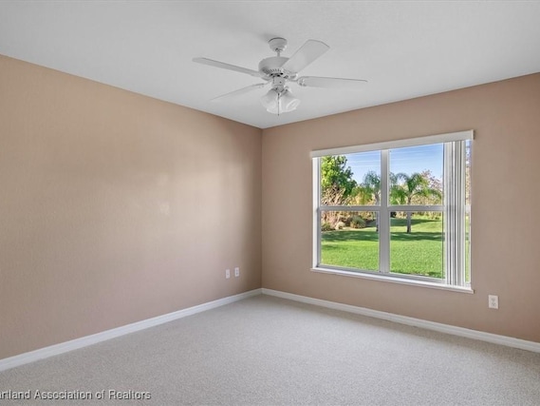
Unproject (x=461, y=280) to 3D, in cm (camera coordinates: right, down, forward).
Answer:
(193, 78, 330)

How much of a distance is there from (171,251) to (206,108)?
174 centimetres

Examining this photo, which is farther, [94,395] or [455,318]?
[455,318]

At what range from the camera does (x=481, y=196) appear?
315cm

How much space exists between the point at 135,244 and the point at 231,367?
1.64 metres

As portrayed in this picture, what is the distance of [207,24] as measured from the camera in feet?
7.16

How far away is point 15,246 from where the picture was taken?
2.73 meters

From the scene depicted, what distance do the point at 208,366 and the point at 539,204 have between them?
10.2ft

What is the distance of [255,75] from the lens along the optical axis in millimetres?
2261

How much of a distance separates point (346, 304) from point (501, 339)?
1.60 metres

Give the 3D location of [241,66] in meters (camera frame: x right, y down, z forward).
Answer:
(-0.23, -1.14, 2.79)

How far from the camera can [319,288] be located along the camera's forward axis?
434cm

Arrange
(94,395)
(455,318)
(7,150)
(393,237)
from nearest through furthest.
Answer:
(94,395), (7,150), (455,318), (393,237)

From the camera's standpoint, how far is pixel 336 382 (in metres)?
2.38

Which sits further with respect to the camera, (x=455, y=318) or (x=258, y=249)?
(x=258, y=249)

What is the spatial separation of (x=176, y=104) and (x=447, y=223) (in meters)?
3.25

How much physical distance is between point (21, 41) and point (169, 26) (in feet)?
3.71

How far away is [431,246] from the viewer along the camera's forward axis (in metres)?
3.65

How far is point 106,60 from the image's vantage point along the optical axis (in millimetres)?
2757

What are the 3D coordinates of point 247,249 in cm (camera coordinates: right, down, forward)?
(-32, 66, 479)

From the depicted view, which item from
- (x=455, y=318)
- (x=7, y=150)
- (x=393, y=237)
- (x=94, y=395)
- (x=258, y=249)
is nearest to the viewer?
(x=94, y=395)

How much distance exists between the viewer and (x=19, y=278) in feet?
9.00

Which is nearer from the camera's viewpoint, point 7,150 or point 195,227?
point 7,150
